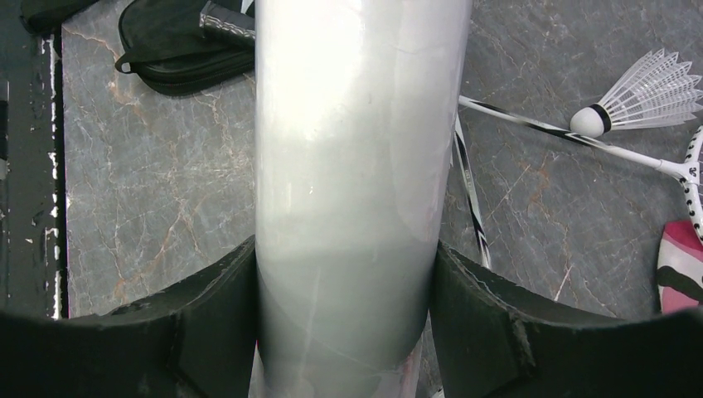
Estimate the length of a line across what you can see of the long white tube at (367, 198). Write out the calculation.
True size ≈ 5.6 cm
Edge pixels: (257, 198), (443, 199)
Size in the image = sqrt((443 - 257)^2 + (199 - 198)^2) = 186 px
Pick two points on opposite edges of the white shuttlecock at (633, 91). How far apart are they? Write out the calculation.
True size ≈ 5.0 cm
Edge pixels: (630, 67), (639, 128)
Size in the image = sqrt((639 - 630)^2 + (128 - 67)^2) = 62 px
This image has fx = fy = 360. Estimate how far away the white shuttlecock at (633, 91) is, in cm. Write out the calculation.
Depth = focal length * true size / size in the image = 360 * 5.0 / 62 = 29.0 cm
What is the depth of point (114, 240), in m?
0.294
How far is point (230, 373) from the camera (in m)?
0.097
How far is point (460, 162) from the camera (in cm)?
28.0
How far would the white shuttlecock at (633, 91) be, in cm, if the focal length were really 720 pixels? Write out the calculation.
Depth = focal length * true size / size in the image = 720 * 5.0 / 62 = 58.1 cm
